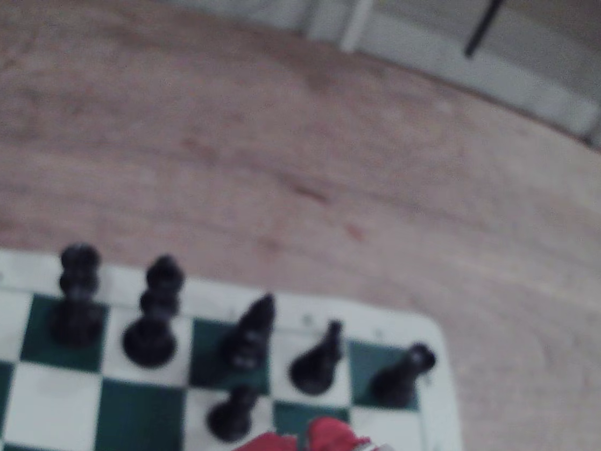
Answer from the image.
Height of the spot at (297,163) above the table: 0.0cm
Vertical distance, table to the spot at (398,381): 1.8cm
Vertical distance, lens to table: 25.3cm
